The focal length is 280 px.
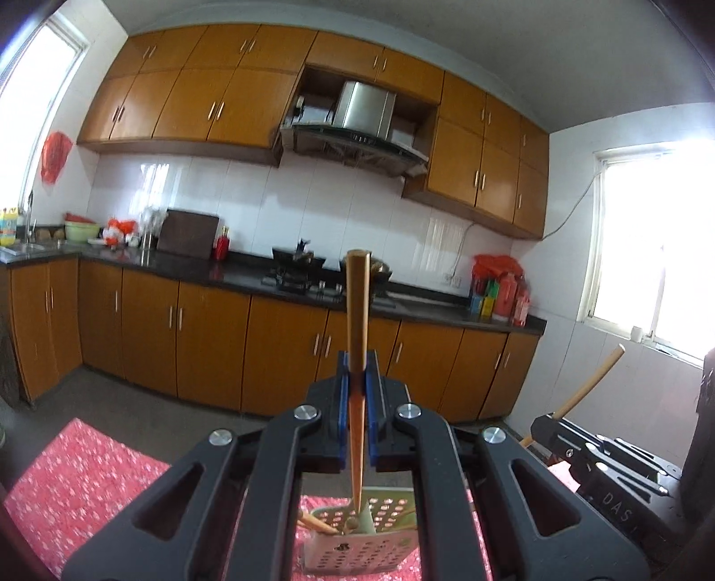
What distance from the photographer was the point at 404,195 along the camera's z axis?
185.4cm

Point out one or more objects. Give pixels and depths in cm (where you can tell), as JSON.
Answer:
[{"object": "wooden chopstick", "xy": [358, 309], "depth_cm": 9.2}, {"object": "perforated beige utensil holder", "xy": [358, 548]}]

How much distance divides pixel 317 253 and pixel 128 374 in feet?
4.77

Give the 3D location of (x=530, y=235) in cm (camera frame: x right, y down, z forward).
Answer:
(135.8, -44.1, 180.8)

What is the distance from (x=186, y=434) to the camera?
1.02m

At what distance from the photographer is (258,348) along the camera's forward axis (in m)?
1.27

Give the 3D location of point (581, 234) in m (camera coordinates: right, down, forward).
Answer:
(1.573, -0.402, 1.415)

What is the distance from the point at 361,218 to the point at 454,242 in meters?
0.76

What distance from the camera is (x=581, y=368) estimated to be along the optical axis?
4.160 feet

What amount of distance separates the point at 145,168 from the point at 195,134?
27.49 inches

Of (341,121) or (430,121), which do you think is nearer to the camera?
(341,121)

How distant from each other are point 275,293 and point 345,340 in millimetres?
417

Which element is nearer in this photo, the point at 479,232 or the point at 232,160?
the point at 232,160

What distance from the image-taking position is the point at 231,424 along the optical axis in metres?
1.23

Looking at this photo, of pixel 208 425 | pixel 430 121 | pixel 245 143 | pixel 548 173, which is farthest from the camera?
pixel 548 173

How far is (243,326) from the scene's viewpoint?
1233 mm

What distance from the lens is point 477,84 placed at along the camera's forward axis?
1495 mm

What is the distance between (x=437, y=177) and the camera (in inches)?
59.73
